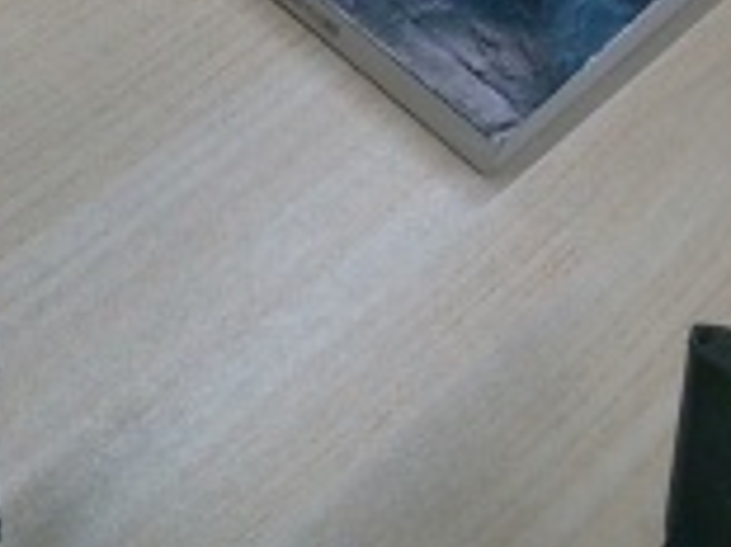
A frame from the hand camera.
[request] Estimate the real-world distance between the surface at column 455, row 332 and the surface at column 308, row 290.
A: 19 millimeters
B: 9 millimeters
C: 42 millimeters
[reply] A: 19 millimeters
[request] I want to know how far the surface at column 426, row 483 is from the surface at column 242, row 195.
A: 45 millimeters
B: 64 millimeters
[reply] A: 45 millimeters
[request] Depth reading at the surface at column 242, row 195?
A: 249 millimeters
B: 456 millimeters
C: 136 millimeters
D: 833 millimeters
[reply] C: 136 millimeters
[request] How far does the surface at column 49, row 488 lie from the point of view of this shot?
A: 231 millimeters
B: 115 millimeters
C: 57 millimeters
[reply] B: 115 millimeters
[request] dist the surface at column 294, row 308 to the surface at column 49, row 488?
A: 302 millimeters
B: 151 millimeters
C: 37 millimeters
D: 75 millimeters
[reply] C: 37 millimeters
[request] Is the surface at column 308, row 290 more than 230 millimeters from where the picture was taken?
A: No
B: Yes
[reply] A: No
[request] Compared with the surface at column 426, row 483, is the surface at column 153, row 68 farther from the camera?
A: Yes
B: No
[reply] A: Yes
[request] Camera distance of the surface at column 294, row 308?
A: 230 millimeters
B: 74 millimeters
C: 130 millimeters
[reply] C: 130 millimeters
